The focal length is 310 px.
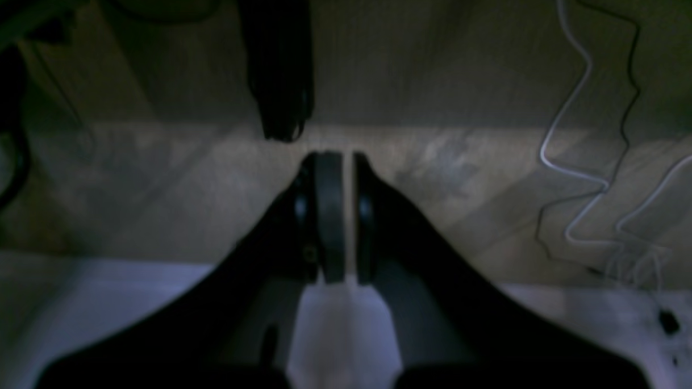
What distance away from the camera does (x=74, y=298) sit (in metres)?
1.09

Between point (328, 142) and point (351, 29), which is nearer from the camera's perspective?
point (351, 29)

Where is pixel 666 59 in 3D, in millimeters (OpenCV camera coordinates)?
(614, -258, 589)

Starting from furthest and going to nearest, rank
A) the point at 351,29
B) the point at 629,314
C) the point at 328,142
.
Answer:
1. the point at 629,314
2. the point at 328,142
3. the point at 351,29

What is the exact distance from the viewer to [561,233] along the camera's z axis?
0.95 m

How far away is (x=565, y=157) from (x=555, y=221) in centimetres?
24.2

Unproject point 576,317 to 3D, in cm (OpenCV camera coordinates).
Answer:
(82.9, 44.4, 110.8)

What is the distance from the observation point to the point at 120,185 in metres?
0.87

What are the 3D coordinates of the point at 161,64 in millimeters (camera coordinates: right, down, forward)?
(-369, -259, 621)

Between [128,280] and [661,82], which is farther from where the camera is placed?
[128,280]

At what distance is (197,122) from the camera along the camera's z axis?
71.4 cm

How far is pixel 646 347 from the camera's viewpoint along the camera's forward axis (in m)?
1.04

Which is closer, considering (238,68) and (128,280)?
(238,68)

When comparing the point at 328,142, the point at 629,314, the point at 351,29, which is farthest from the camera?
the point at 629,314

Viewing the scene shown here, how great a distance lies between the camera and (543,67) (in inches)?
24.32

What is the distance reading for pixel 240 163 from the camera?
79.7 centimetres

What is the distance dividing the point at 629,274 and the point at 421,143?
37.83 inches

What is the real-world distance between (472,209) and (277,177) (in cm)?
56.1

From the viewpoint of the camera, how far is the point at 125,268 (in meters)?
1.17

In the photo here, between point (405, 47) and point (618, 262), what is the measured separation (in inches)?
41.00

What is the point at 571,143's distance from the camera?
730 mm

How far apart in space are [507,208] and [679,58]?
0.47 meters

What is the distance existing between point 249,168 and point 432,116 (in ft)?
1.55
